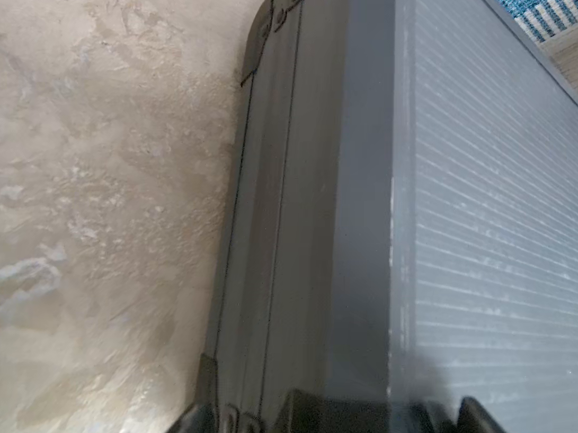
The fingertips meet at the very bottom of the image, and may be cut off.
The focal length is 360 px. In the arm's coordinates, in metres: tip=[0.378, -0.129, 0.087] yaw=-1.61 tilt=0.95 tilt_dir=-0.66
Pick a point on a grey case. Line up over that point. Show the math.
Grey case: pixel (433, 244)
Where the gripper would land: (334, 413)
Error right in the picture ≈ 0.017 m
Error up in the picture ≈ 0.042 m
Picture right, in the arm's axes = (cos(yaw), sin(yaw)) = (cos(-1.61), sin(-1.61)) = (-0.039, -0.999)
Picture up, in the arm's axes = (-sin(yaw), cos(yaw)) = (0.999, -0.039)
Move = error right × picture right + error up × picture up = 0.017 × (-0.039, -0.999) + 0.042 × (0.999, -0.039) = (0.041, -0.019) m
Goal = tip + move = (0.378, -0.129) + (0.041, -0.019) = (0.419, -0.148) m
Distance to move = √(0.041² + (-0.019)²) = 0.045 m
Lined up before moving (within 0.02 m)? 0.045 ≥ 0.02, so no
